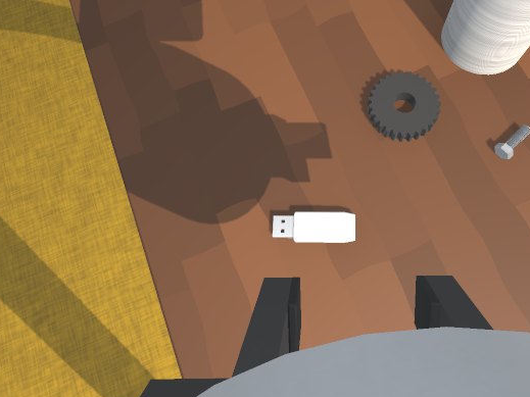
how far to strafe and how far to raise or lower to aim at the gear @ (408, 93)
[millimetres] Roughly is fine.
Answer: 42 mm right; 63 mm up.
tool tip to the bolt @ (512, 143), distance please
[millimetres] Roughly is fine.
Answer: Around 156 mm.
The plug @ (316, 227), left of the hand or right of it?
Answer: Left.
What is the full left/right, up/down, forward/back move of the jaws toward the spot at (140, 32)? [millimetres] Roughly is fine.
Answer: 134 mm left; 105 mm up; 171 mm forward.
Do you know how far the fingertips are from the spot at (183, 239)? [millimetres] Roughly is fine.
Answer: Around 139 mm.
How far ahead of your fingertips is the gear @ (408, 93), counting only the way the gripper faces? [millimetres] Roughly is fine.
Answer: Around 130 mm.
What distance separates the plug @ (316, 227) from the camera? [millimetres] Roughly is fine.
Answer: Around 209 mm.
